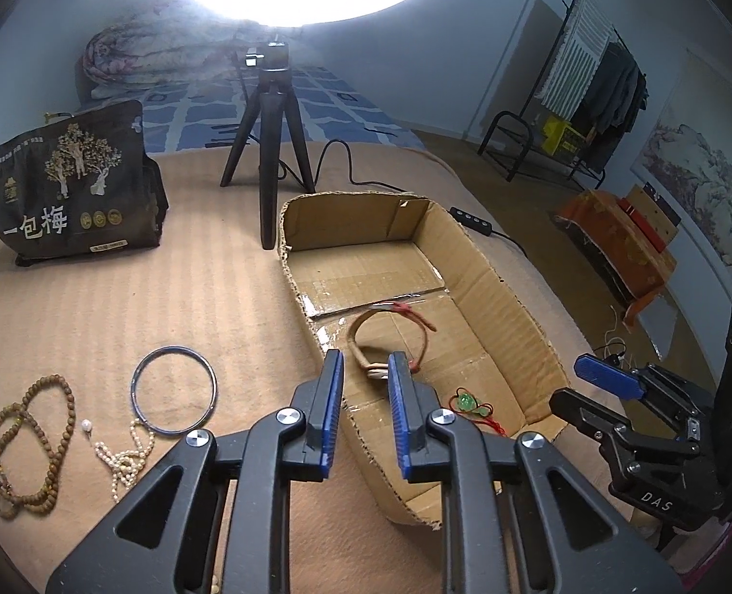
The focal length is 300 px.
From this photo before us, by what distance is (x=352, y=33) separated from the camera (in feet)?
3.427

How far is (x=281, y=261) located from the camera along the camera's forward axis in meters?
0.195

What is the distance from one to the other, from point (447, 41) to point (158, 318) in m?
1.884

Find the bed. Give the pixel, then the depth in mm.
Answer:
(120, 289), 203 mm

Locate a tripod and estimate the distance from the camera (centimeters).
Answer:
[268,149], 24.3 centimeters

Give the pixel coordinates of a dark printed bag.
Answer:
(70, 192)

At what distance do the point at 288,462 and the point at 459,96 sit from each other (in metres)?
2.085

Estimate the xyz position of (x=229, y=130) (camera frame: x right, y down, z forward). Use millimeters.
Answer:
(-258, -310, 453)

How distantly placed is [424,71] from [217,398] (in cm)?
185.2

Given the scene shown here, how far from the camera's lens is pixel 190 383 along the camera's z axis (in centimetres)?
18.2

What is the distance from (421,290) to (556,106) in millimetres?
1940

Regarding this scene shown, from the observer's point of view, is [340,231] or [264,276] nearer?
[264,276]

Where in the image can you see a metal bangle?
(174, 390)

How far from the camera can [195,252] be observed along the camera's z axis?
0.833 feet

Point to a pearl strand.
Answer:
[125,454]

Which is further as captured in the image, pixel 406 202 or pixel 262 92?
pixel 406 202

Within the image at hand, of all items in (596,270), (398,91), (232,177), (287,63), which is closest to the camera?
(287,63)

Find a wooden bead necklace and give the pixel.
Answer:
(28,443)

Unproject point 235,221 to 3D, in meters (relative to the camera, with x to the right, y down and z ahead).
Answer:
(-0.142, -0.082, 0.296)

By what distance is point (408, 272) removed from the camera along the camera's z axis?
0.993 feet

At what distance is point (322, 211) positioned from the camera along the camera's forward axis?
26.3 centimetres

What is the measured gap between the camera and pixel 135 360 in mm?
174

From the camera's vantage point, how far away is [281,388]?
0.202 meters
